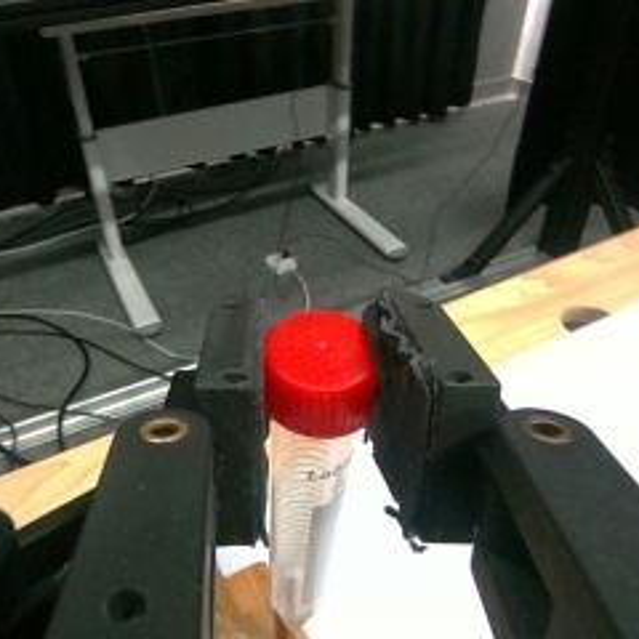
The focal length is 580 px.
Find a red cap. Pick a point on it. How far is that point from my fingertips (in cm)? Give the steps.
Where the fingertips would meet: at (315, 358), depth ~ 11.4 cm
Red cap: at (323, 376), depth ~ 8.4 cm
Forward = object depth - fingertip depth = 8.4 - 11.4 = -3.0 cm
Right of the fingertips ~ -0.1 cm
Down from the fingertips ~ 0.1 cm
Distance = sqrt(forward**2 + right**2 + down**2) = sqrt((-3.0)**2 + (-0.1)**2 + 0.1**2) = 3.0 cm
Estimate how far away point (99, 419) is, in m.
1.240
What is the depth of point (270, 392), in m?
0.087
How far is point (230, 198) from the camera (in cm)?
201.7
